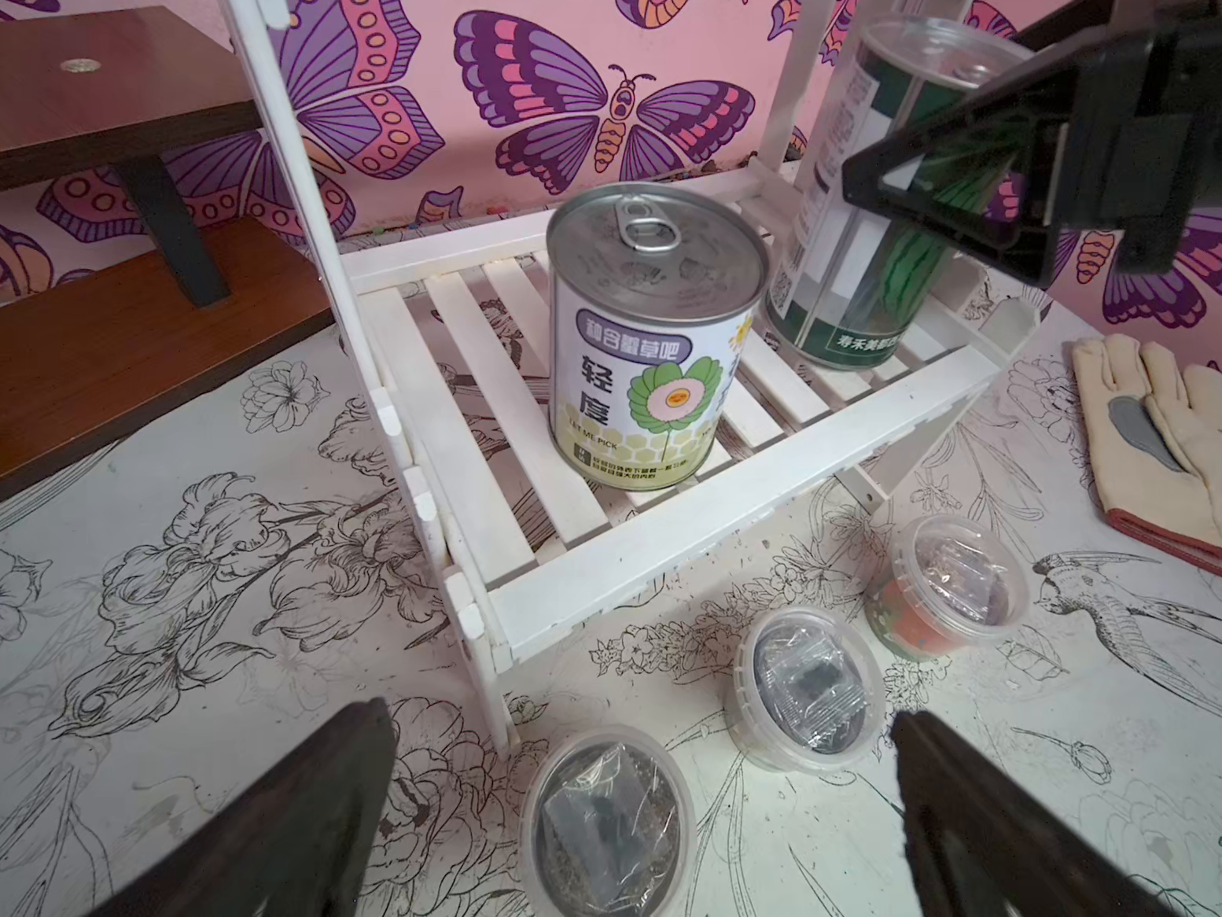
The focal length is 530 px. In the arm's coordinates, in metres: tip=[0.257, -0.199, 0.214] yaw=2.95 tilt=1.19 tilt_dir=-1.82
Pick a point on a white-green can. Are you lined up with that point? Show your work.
White-green can: pixel (650, 340)
Where the gripper would land if it went straight down: (594, 839)
Gap right in the picture ~ 0.003 m
Gap up in the picture ~ 0.098 m
Picture right, in the arm's axes = (cos(yaw), sin(yaw)) = (cos(2.95), sin(2.95)) = (-0.982, 0.190)
Picture up, in the arm's axes = (-sin(yaw), cos(yaw)) = (-0.190, -0.982)
Move = gap right * picture right + gap up * picture up = 0.003 * (-0.982, 0.190) + 0.098 * (-0.190, -0.982) = (-0.022, -0.096) m
Target = tip + move = (0.257, -0.199) + (-0.022, -0.096) = (0.235, -0.295) m
Distance to move = sqrt((-0.022)**2 + (-0.096)**2) = 0.098 m
Lined up (within 0.02 m)? 0.098 >= 0.02, so no
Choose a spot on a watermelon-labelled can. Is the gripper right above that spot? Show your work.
Watermelon-labelled can: pixel (850, 283)
Where the gripper would land if it went straight down: (594, 839)
Gap right in the picture ~ 0.097 m
Gap up in the picture ~ 0.177 m
Picture right, in the arm's axes = (cos(yaw), sin(yaw)) = (cos(2.95), sin(2.95)) = (-0.982, 0.190)
Picture up, in the arm's axes = (-sin(yaw), cos(yaw)) = (-0.190, -0.982)
Move = gap right * picture right + gap up * picture up = 0.097 * (-0.982, 0.190) + 0.177 * (-0.190, -0.982) = (-0.129, -0.155) m
Target = tip + move = (0.257, -0.199) + (-0.129, -0.155) = (0.128, -0.354) m
Distance to move = sqrt((-0.129)**2 + (-0.155)**2) = 0.202 m
Lined up (within 0.02 m)? 0.202 >= 0.02, so no
